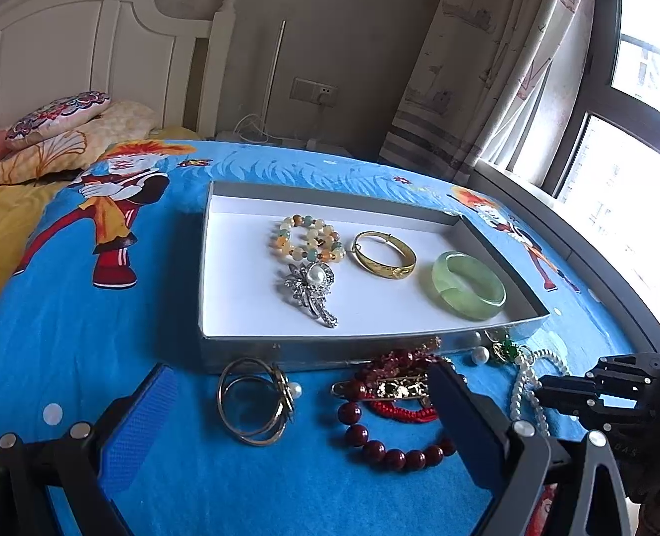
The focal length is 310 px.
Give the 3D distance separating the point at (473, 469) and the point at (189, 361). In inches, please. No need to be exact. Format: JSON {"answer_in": 6}
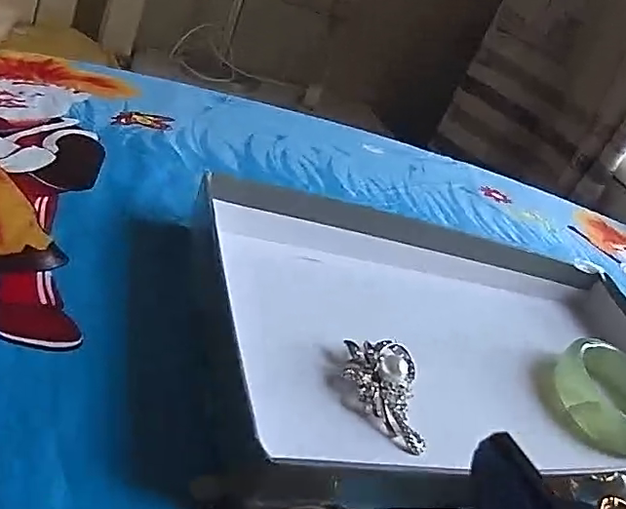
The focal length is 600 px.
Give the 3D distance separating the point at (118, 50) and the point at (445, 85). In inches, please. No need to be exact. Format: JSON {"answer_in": 28}
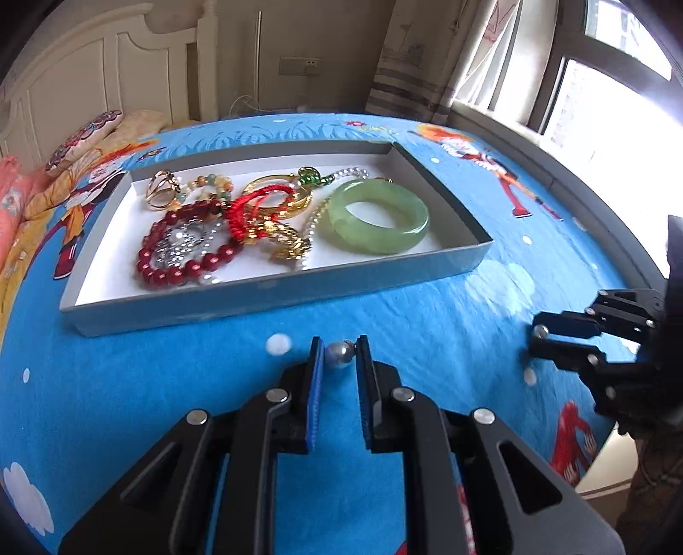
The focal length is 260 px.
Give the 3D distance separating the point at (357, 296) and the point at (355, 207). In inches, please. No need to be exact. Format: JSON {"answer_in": 4}
